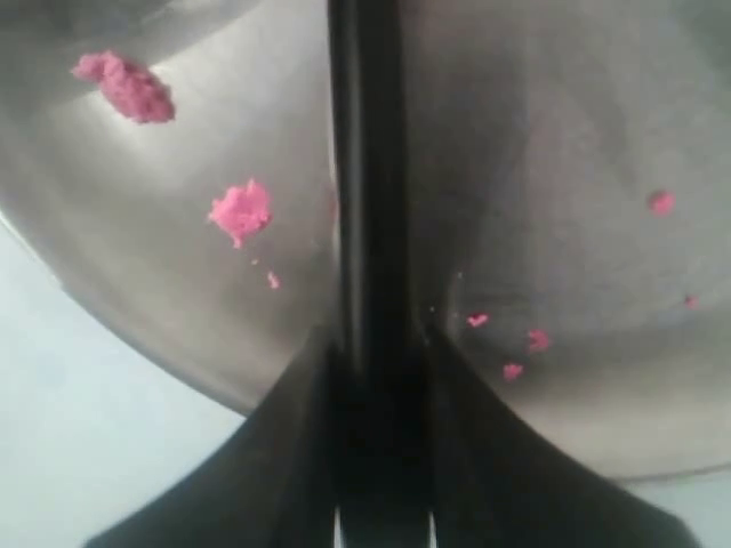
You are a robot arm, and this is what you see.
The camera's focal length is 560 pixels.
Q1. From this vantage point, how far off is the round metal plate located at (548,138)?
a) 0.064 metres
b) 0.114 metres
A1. b)

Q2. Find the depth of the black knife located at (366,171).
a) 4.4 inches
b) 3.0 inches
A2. a)

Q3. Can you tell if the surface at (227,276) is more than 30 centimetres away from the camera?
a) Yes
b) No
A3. b)

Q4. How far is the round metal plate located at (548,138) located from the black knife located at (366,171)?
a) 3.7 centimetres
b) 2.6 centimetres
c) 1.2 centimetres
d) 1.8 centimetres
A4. a)

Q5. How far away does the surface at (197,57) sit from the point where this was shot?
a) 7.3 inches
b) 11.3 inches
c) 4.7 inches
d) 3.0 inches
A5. c)

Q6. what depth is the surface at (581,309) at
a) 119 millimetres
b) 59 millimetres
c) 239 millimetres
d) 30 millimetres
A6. a)

